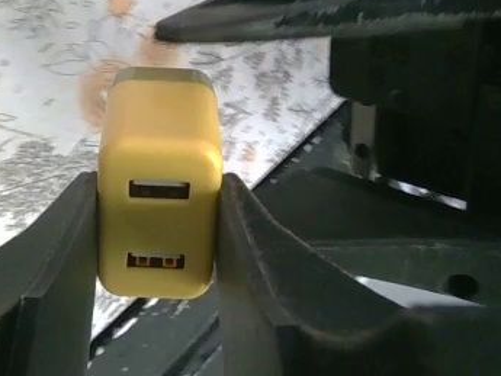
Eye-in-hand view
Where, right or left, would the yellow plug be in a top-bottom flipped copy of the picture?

left

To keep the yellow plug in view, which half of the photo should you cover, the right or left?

right

